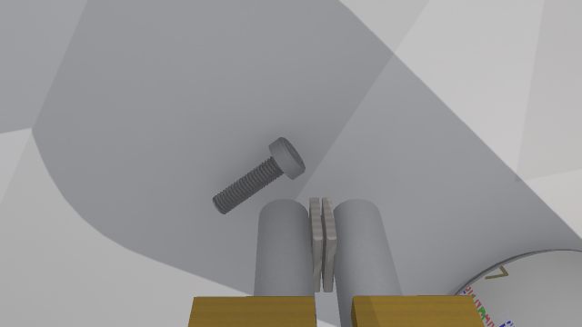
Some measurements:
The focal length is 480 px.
The camera is separated from the bolt at pixel (262,175) by thirteen centimetres.
Point (480,288) is at a depth of sixteen centimetres.
As far as I can tell, point (357,33) is twelve centimetres from the camera.
Point (145,57) sits eleven centimetres from the camera.
Seen from the camera, point (354,101) lies at a depth of thirteen centimetres.
